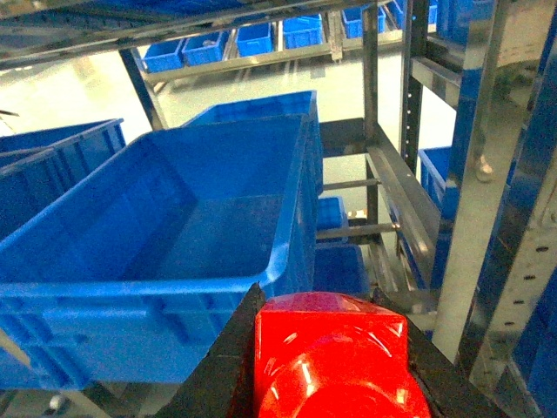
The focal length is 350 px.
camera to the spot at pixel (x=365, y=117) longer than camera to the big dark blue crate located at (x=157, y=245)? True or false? True.
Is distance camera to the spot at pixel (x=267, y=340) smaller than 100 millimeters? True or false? True.
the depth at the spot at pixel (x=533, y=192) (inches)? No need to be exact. ~14 inches.
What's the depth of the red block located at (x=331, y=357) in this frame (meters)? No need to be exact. ~0.06 meters.
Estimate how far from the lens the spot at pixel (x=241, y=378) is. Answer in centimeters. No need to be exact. ~6 centimeters.
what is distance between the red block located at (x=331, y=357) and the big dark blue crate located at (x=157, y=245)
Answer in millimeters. ~617 millimeters.
